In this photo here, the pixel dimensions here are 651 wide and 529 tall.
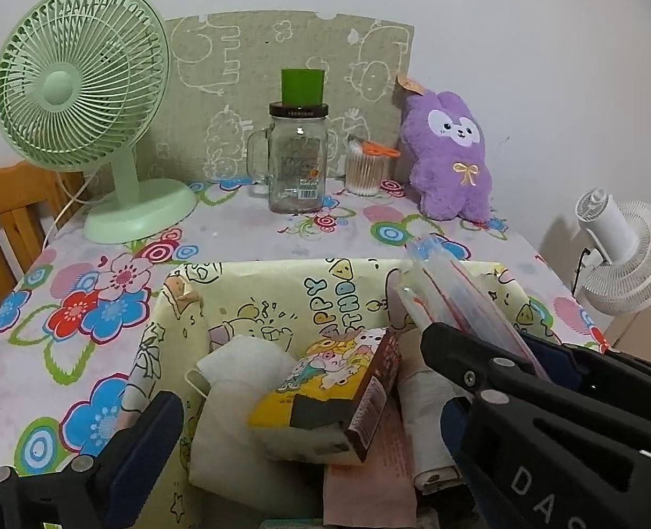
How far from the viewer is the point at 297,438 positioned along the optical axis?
0.117 metres

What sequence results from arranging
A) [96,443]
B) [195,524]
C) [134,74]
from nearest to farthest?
[195,524] < [96,443] < [134,74]

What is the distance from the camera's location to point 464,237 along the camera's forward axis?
415 mm

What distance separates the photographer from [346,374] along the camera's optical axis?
0.451 ft

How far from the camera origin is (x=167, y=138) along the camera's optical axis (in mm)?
468

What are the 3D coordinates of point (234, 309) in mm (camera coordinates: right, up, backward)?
(-48, -24, -169)

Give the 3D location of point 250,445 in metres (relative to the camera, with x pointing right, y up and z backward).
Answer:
(-0.032, -0.077, -0.123)

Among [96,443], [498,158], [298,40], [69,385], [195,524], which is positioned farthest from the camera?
[498,158]

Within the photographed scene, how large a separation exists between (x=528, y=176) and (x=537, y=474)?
724mm

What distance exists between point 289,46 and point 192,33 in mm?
150

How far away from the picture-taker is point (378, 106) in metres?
0.493

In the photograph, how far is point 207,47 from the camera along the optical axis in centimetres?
39.8

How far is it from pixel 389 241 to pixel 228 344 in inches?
10.46

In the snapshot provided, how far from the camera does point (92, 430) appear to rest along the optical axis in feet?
0.539

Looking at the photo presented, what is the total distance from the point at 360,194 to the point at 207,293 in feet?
1.217

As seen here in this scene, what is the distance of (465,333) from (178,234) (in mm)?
358

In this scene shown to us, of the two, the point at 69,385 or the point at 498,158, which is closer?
the point at 69,385

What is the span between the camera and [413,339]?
0.589ft

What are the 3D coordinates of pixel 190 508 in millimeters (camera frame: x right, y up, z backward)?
(-59, -106, -106)

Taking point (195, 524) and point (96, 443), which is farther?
point (96, 443)

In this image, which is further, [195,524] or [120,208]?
[120,208]

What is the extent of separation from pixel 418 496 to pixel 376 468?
0.074ft

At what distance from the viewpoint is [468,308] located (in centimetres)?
11.2
